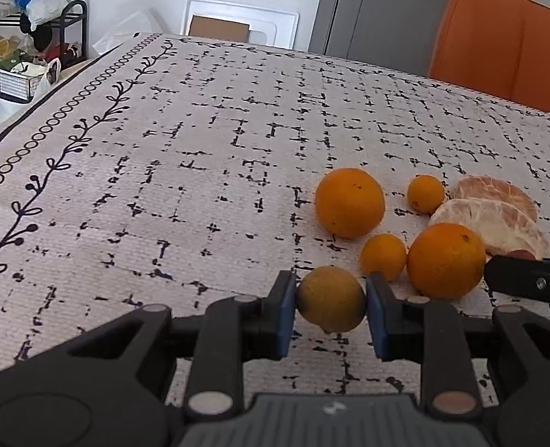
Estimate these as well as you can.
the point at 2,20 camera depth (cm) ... 137.9
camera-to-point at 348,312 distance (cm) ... 13.6
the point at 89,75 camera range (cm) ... 34.0
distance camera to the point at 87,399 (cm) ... 6.1
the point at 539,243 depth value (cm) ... 22.7
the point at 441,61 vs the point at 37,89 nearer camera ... point at 441,61
